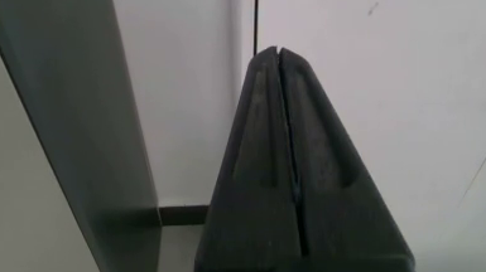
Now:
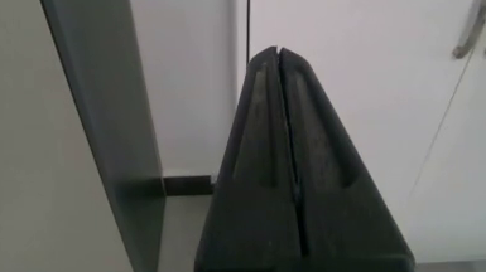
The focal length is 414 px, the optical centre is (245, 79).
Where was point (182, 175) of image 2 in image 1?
[180, 205]
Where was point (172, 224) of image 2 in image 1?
[169, 258]
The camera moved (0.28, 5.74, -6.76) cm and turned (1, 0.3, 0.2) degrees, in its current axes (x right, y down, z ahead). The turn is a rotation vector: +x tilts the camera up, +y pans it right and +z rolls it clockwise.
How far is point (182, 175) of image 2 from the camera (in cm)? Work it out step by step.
In image 1: (180, 205)
Lens distortion: small
With the camera's turn undone = (180, 205) rotated by (-1, -0.3, -0.2) degrees = (178, 213)
Parallax in y = 213 - 175 = 38 px
Pixels from centre = 213 - 79 = 134 px
Depth = (focal length * move down - pixels from centre * move ahead) / parallax = (414 * 5.74 - 134 * (-6.76)) / 38 = (2376.36 - (-905.84)) / 38 = 3282.2 / 38 = 86.4 cm
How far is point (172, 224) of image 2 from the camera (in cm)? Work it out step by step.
In image 1: (169, 258)
Lens distortion: small
With the camera's turn undone = (169, 258) rotated by (-1, -0.3, -0.2) degrees = (167, 267)
Parallax in y = 267 - 224 = 43 px
Pixels from centre = 267 - 79 = 188 px
Depth = (focal length * move down - pixels from centre * move ahead) / parallax = (414 * 5.74 - 188 * (-6.76)) / 43 = (2376.36 - (-1270.88)) / 43 = 3647.24 / 43 = 84.8 cm
